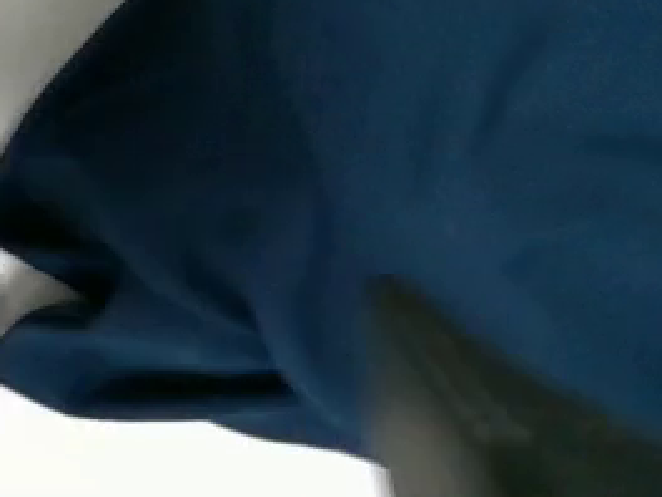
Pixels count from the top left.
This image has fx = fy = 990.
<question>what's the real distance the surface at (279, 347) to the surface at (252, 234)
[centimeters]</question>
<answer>around 3.3cm</answer>
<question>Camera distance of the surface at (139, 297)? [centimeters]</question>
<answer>around 20.8cm</answer>
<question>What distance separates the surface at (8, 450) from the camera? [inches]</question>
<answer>around 10.2in</answer>
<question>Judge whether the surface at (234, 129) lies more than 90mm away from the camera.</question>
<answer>yes</answer>
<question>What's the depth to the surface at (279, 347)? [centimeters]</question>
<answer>around 22.2cm</answer>
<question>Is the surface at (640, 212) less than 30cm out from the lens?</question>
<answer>yes</answer>
